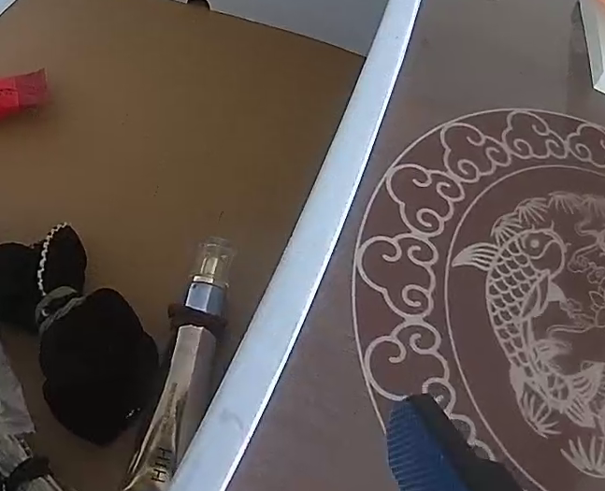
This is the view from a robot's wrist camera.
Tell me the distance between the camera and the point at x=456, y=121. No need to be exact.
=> 40 cm
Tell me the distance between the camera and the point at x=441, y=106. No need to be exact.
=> 41 cm
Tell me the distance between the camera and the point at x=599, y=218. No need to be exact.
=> 38 cm
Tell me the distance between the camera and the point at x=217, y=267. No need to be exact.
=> 28 cm
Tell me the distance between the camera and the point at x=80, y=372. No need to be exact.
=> 24 cm
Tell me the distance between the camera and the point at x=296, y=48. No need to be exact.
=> 40 cm
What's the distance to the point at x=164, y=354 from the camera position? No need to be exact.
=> 27 cm
